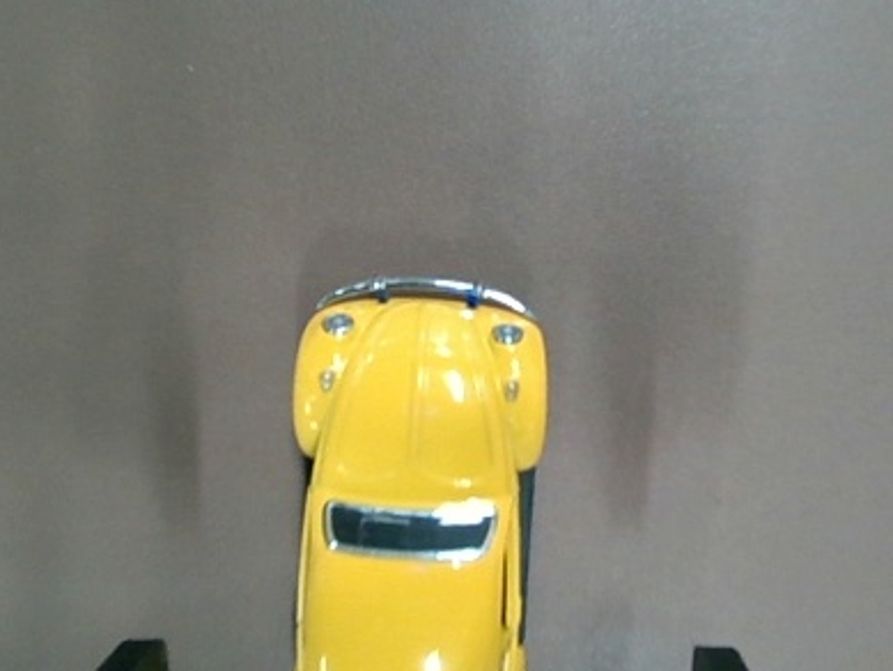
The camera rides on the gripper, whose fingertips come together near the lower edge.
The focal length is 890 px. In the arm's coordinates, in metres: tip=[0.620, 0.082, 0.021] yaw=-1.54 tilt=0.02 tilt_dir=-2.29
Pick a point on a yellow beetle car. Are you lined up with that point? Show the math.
Yellow beetle car: pixel (423, 371)
Where the gripper would land: (438, 665)
Gap right in the image ≈ -0.002 m
Gap up in the image ≈ 0.055 m
Image right, in the arm's axes = (cos(yaw), sin(yaw)) = (cos(-1.54), sin(-1.54)) = (0.031, -1.000)
Image up, in the arm's axes = (-sin(yaw), cos(yaw)) = (1.000, 0.031)
Move = gap right * image right + gap up * image up = -0.002 * (0.031, -1.000) + 0.055 * (1.000, 0.031) = (0.055, 0.004) m
New position = tip + move = (0.620, 0.082) + (0.055, 0.004) = (0.675, 0.086) m
Distance to move = sqrt(0.055^2 + 0.004^2) = 0.055 m
Lined up (within 0.02 m)? 0.055 >= 0.02, so no
